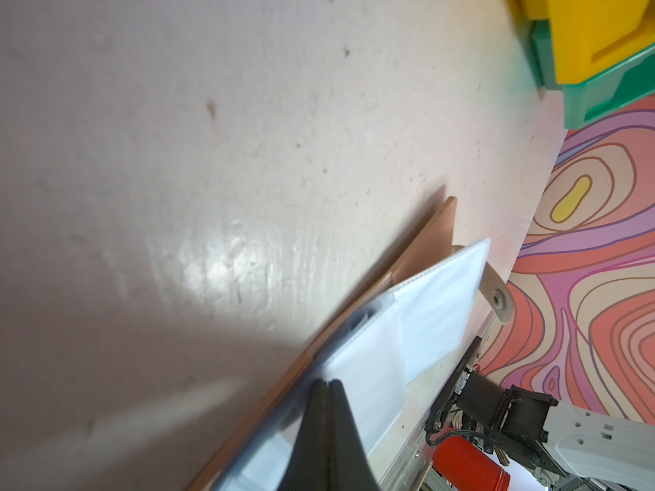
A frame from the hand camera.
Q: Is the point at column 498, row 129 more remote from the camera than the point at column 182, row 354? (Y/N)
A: Y
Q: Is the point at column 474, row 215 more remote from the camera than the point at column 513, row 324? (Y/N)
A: N
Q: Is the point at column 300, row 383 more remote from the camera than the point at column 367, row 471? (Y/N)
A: Y
